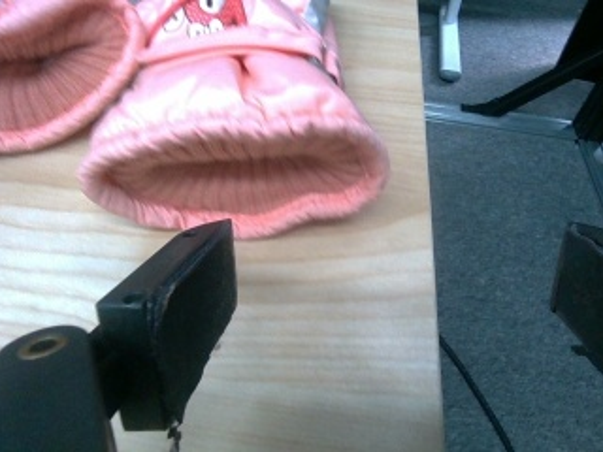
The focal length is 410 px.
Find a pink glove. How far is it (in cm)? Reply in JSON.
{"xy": [232, 138], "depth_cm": 11.9}
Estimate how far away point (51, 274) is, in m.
0.140
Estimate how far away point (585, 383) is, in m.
0.756
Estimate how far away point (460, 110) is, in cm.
123.7
